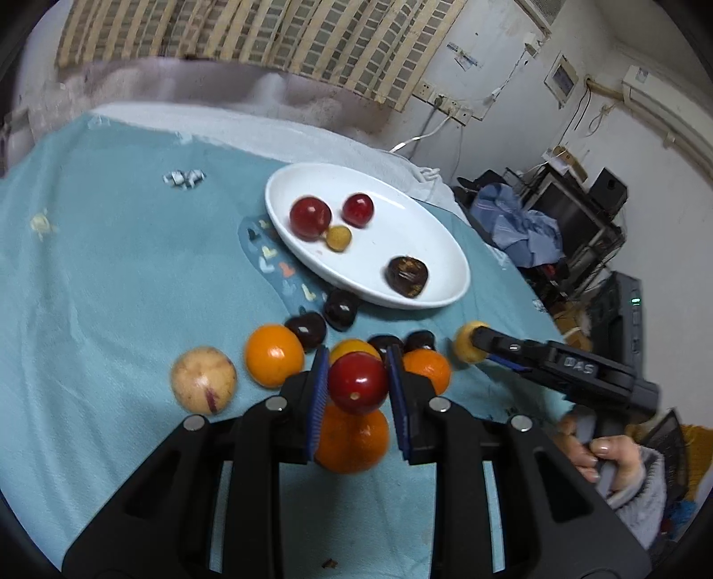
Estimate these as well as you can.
Less than 70 centimetres between the lens and pixel <437, 88>?
no

What is the distance between pixel <442, 109> and pixel <360, 103>, measured point to point?
38.7 centimetres

What's the camera's distance to pixel <442, 109>?
102.5 centimetres

Depth check: which is nearer the camera, pixel <547, 123> or pixel <485, 440>?
pixel <485, 440>

I want to know how far pixel <508, 125> is from pixel <485, 440>.
158.7 centimetres

Need to know the nearer one: pixel <360, 103> or pixel <249, 362>.
pixel <249, 362>

